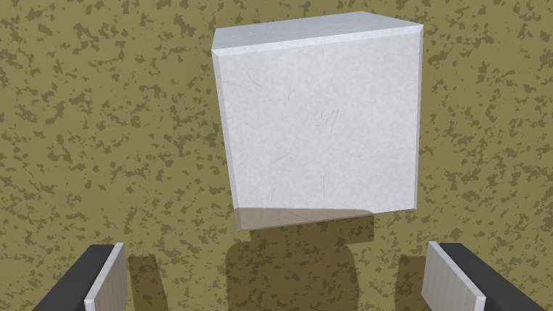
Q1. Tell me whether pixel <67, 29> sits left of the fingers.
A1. Yep.

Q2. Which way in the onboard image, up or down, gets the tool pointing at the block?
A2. Up.

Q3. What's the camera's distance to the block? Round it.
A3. 8 cm.

